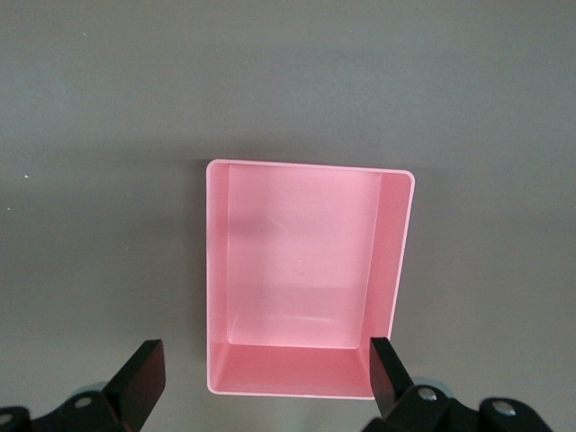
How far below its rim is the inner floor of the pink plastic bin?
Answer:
0.093m
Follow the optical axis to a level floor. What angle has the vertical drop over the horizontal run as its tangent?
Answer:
75°
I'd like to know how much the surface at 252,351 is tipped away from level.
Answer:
84°
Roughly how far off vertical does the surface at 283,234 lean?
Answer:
89°
